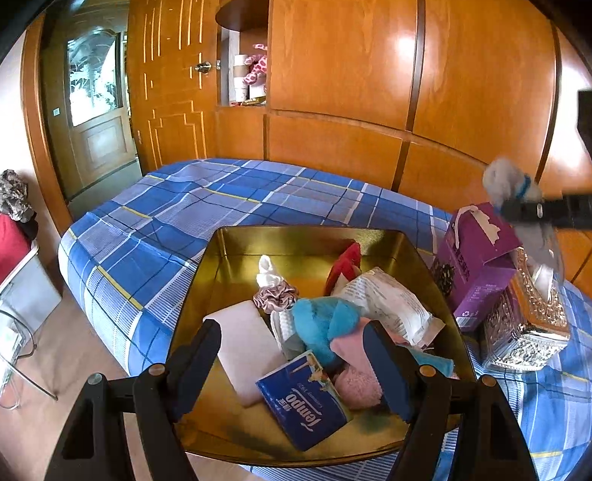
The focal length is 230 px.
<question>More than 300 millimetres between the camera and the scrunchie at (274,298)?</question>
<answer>No.</answer>
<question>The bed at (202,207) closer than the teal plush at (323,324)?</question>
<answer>No.</answer>
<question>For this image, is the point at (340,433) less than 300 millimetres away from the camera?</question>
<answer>Yes.</answer>
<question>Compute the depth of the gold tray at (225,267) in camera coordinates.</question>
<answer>The depth is 0.320 metres.</answer>
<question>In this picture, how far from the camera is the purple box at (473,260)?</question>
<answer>About 0.193 metres.</answer>
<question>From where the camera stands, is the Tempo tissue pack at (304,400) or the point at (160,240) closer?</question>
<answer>The Tempo tissue pack at (304,400) is closest.</answer>
